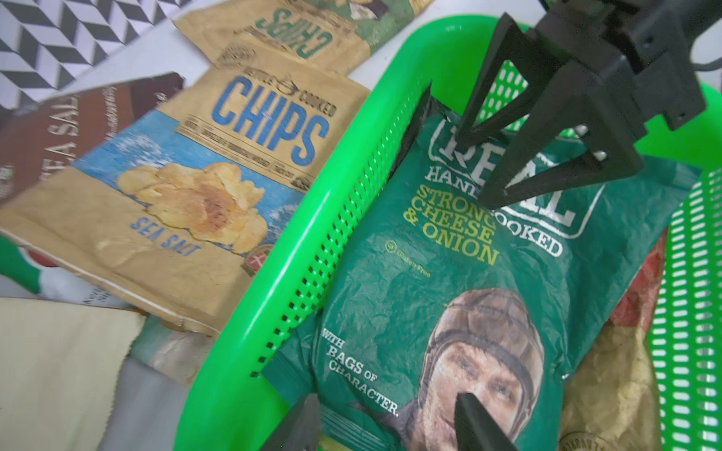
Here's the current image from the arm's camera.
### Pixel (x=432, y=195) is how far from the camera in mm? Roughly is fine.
I'd say 202 mm.

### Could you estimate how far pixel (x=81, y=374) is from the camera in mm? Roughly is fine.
170 mm.

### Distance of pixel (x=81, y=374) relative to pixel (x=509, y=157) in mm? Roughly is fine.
Estimated: 286 mm.

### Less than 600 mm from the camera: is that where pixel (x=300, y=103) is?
yes

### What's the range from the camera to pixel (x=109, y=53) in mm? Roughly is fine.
Around 380 mm.

